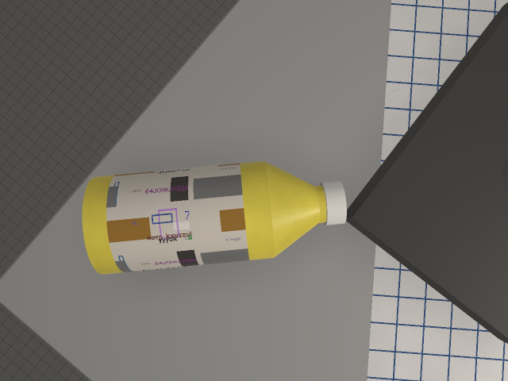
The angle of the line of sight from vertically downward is 3 deg.
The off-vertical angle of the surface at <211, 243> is 58 deg.
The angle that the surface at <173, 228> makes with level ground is 11 deg.
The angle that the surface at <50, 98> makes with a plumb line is 90 deg.
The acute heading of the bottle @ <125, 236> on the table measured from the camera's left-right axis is 5 deg.
